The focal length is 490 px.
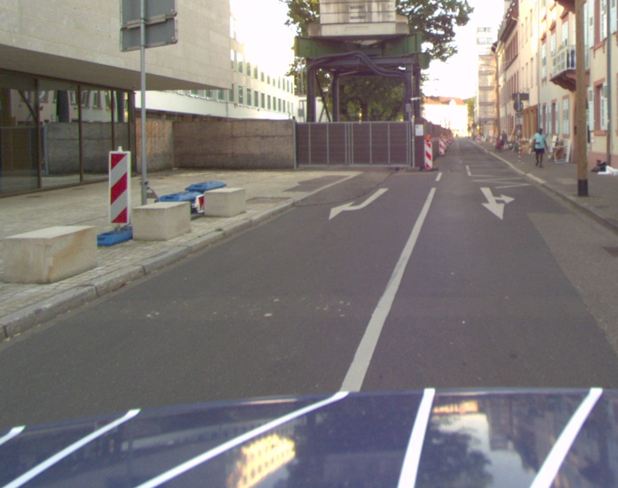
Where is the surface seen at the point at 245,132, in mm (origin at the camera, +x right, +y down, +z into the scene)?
(-2458, -4560, 20866)

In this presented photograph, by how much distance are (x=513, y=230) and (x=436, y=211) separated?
244 cm

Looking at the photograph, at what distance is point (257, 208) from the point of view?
11.7 meters

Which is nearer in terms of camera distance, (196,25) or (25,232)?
(25,232)

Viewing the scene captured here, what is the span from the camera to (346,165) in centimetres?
2020

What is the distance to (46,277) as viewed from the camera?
5926 millimetres

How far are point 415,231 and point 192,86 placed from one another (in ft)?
32.2

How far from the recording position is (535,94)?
28.1 m

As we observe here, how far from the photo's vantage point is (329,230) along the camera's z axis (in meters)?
8.90

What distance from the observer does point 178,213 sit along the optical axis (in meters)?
8.09

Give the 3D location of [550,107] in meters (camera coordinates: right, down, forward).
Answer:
(12.83, -7.04, 23.59)

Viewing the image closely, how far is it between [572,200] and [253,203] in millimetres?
7409

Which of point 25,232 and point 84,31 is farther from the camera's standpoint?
point 84,31

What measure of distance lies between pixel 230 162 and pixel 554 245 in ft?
53.7

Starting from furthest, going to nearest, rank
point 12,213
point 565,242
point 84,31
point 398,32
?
point 398,32 → point 12,213 → point 84,31 → point 565,242

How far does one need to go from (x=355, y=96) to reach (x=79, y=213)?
33557 mm

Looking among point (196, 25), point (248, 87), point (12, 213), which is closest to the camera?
point (12, 213)

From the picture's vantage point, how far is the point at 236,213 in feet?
32.4

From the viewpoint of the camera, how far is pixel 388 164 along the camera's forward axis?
19.7 metres

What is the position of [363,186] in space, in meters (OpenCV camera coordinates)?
(1.67, -1.66, 14.82)

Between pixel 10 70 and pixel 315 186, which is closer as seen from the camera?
pixel 10 70

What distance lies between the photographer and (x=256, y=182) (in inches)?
675

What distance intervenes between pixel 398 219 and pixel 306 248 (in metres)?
2.48
